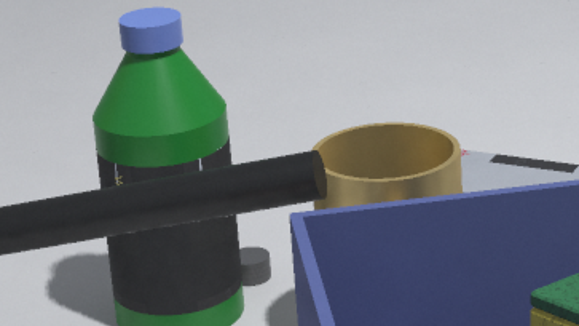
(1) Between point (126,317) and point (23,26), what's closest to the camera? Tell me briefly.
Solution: Point (126,317) is in front.
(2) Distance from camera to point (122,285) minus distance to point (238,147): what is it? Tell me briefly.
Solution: Estimated -0.224 meters.
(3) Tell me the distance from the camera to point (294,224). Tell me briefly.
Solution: About 0.750 meters.
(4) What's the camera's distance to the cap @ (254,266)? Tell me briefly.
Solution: That's 0.965 meters.
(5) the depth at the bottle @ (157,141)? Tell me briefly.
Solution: Somewhere near 0.878 meters.
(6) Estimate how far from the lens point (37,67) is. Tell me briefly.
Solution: Estimated at 1.306 meters.
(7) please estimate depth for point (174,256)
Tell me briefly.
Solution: Approximately 0.901 meters.
